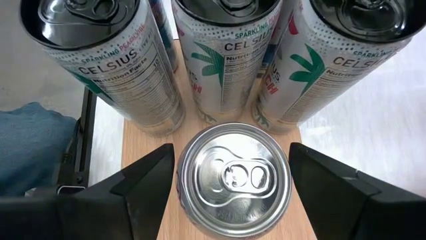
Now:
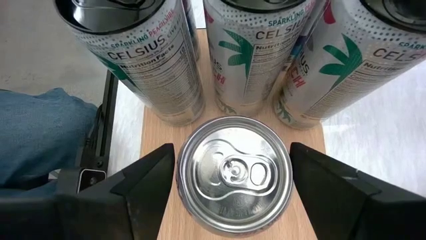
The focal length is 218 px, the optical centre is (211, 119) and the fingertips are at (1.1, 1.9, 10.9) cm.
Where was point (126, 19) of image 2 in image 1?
[98, 34]
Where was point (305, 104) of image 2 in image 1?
[280, 109]
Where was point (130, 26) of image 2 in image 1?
[100, 41]
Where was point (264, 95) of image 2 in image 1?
[242, 102]
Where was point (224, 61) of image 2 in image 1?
[198, 72]
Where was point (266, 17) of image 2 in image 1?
[232, 30]
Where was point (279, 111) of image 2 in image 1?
[258, 117]
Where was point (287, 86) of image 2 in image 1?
[263, 93]
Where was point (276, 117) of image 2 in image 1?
[255, 123]
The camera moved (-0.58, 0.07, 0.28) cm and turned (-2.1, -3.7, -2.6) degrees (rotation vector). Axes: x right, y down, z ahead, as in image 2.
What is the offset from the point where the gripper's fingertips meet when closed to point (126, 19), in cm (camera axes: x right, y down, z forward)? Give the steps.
In image 1: (98, 34)
Lens distortion: small
With the camera's turn undone = (98, 34) rotated by (2.1, 3.7, 2.6) degrees = (118, 23)
Shift in x = 118 − 126 = -8 px, too small to triangulate
Depth ≈ 9.4 cm
Right of the camera = (x − centre x) × depth / focal length = (126 − 211) × 9.4 / 218 = -3.7 cm
Down from the camera = (y − centre y) × depth / focal length = (19 − 119) × 9.4 / 218 = -4.3 cm
From the fingertips = (right, down, depth) − fingertips = (-3.7, -4.3, 9.4) − (1.1, 1.9, 10.9) = (-4.8, -6.2, -1.5) cm
If I closed now, would that point be between the fingertips? no
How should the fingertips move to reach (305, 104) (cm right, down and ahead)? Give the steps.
In image 1: (280, 109)
Lens distortion: small
With the camera's turn undone = (280, 109) rotated by (2.1, 3.7, 2.6) degrees = (297, 104)
Shift in x = 297 − 305 = -8 px, too small to triangulate
Depth ≈ 17.0 cm
Right of the camera = (x − centre x) × depth / focal length = (305 − 211) × 17.0 / 218 = 7.3 cm
Down from the camera = (y − centre y) × depth / focal length = (104 − 119) × 17.0 / 218 = -1.2 cm
From the fingertips = (right, down, depth) − fingertips = (7.3, -1.2, 17.0) − (1.1, 1.9, 10.9) = (6.2, -3.1, 6.1) cm
If I closed now, would that point be between the fingertips? no
